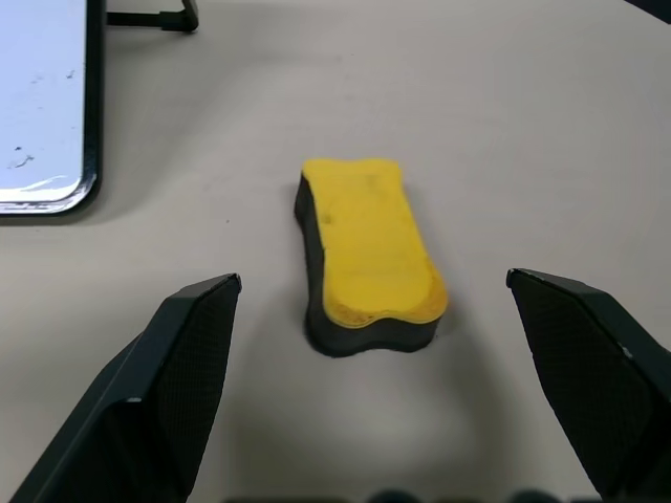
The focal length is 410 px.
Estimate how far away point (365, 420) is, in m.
0.105
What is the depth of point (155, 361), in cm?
6.2
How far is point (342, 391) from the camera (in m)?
0.110
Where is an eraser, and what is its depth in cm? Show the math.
Location: (367, 246)
Edge pixels: (306, 261), (426, 250)
Size in the image = √((426 − 306)² + (261 − 250)²) = 121 px
Actual size ≈ 3.6 cm
Distance = focal length × actual size ÷ size in the image = 410 × 3.6 ÷ 121 = 12.2 cm
